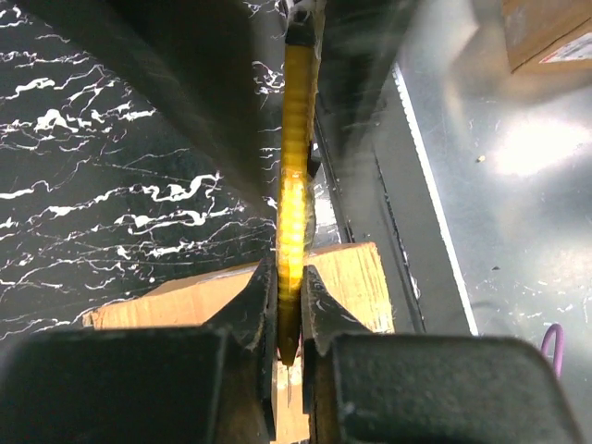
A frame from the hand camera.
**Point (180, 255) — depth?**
481 millimeters.

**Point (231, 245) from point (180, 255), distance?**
69 millimeters.

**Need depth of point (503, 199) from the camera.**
496 millimeters.

